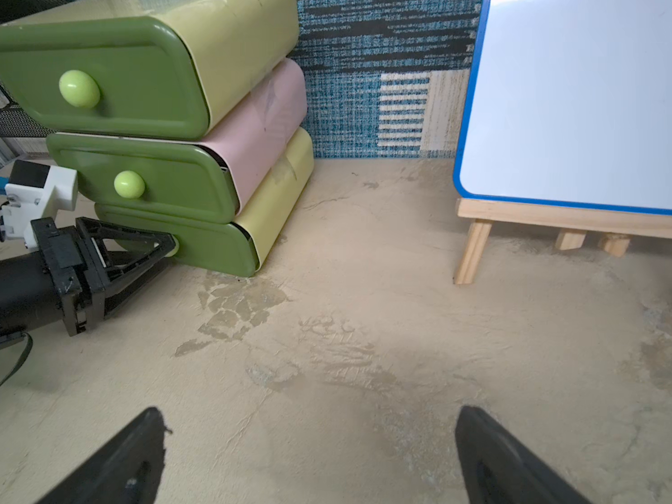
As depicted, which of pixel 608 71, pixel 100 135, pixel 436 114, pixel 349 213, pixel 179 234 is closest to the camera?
pixel 608 71

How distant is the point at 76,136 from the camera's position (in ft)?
0.86

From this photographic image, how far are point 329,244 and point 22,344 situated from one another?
0.34m

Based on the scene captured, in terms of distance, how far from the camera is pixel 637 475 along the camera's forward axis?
0.700ft

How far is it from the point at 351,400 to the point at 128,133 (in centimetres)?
28.0

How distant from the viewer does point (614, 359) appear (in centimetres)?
26.5

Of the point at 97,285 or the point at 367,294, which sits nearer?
the point at 97,285

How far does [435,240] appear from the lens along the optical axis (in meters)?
0.37

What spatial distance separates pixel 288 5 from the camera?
306mm

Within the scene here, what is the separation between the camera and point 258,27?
25.8 centimetres

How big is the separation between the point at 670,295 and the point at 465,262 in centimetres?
18.2

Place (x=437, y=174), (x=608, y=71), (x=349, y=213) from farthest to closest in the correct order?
(x=437, y=174)
(x=349, y=213)
(x=608, y=71)

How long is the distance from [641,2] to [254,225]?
1.041ft

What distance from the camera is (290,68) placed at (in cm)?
34.4

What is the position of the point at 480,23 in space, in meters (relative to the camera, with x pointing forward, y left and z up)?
(0.235, -0.106, 0.157)

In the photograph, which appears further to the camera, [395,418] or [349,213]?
[349,213]

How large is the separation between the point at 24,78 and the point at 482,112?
0.37m

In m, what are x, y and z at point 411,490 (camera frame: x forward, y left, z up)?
(0.208, -0.050, -0.149)

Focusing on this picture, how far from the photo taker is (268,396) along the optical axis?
0.25 meters

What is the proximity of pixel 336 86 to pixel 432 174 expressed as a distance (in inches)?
7.69

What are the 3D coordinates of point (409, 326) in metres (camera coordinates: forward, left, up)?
(0.291, -0.067, -0.065)

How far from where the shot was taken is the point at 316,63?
459mm

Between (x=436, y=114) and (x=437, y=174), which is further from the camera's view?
(x=436, y=114)
